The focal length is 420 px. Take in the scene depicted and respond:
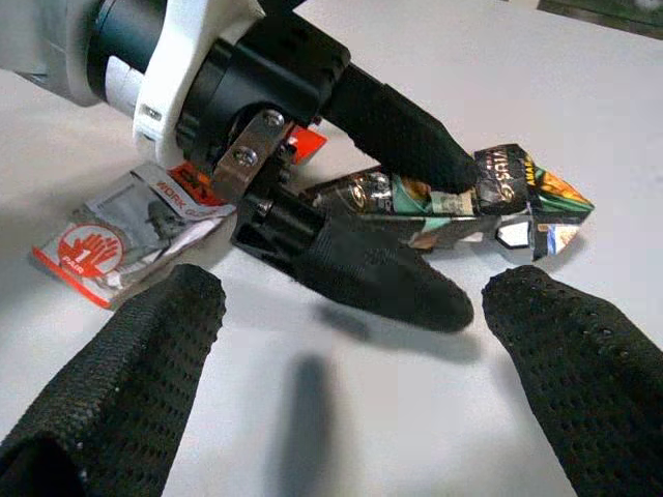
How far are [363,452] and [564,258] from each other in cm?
12.4

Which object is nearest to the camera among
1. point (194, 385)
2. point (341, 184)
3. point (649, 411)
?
point (649, 411)

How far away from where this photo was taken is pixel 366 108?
16.3 centimetres

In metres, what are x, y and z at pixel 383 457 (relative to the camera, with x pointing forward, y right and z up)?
(0.137, 0.018, -0.070)

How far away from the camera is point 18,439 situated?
5.4 centimetres

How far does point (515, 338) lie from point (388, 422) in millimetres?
69

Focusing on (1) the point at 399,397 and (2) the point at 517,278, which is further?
(1) the point at 399,397

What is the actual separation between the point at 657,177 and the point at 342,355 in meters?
0.20

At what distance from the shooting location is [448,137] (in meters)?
0.17

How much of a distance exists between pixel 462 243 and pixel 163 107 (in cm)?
13.2

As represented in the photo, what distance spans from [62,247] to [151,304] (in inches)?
4.89

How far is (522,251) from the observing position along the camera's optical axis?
176 millimetres

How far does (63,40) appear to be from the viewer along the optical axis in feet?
0.38

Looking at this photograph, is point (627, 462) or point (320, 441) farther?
point (320, 441)

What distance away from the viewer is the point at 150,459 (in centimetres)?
6.5

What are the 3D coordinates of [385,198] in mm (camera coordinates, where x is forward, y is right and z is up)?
(171, 23, 18)

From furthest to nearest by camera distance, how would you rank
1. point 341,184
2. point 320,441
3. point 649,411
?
point 341,184
point 320,441
point 649,411

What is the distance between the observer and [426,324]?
0.420ft

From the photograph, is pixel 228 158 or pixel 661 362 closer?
pixel 661 362

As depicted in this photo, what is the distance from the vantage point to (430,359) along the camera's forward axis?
0.16m

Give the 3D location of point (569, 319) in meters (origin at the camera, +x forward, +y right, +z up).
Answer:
(0.073, 0.042, -0.014)

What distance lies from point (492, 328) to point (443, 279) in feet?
0.09

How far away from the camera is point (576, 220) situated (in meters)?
0.17
